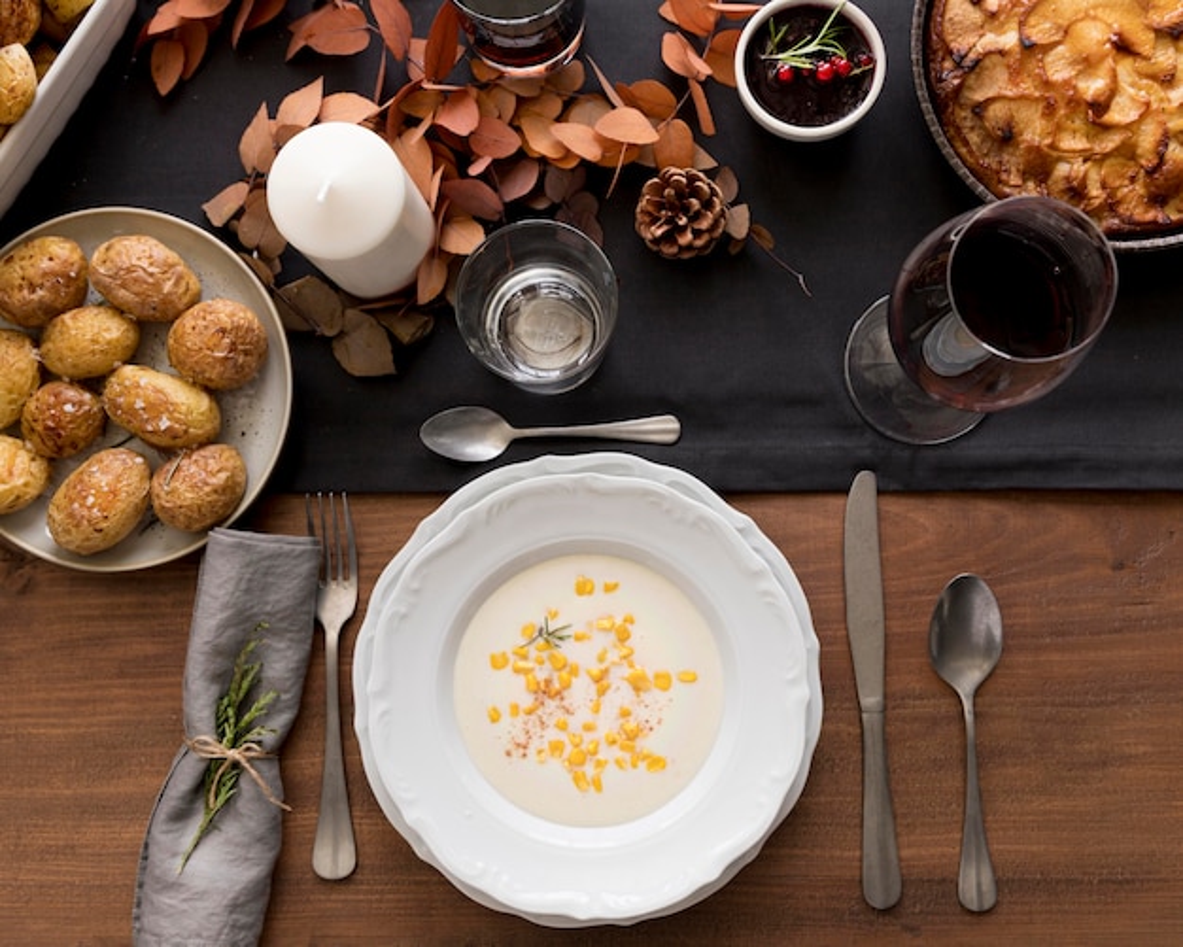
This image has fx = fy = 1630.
**Before I do anything, I need to know how wide the white pillar candle located at (350, 208) is. (in centimeters) No need to be exact.**
7 cm.

**How wide is the wine glass located at (981, 318), so I know how far to open the claw? (in centimeters) No need to be exact.**
9 cm.

**If I'm looking through this camera, how far away is the soup spoon located at (966, 673)? (in centimeters) No need to be exact.**
86 cm.

**Width of the rosemary sprig garnish located at (233, 740) please. (in centimeters) No need to be exact.**
4 cm.

**So which is larger, the dinner knife located at (872, 690) or else the soup spoon located at (966, 673)?**
The dinner knife.

**From the camera, how far is the white pillar candle located at (350, 208)? (in centimeters) No need to be exact.**
80 cm.

